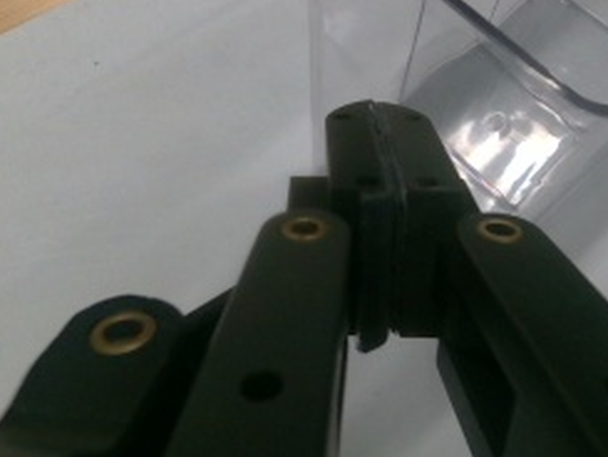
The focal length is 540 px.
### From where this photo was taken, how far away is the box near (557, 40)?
18.6 cm

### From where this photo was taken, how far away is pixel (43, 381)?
5.9 cm

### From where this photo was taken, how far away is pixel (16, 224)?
16.5 cm

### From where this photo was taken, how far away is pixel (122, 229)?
16.4 cm

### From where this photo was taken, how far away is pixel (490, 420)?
7.5 cm

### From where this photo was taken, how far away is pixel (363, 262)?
8.9 cm

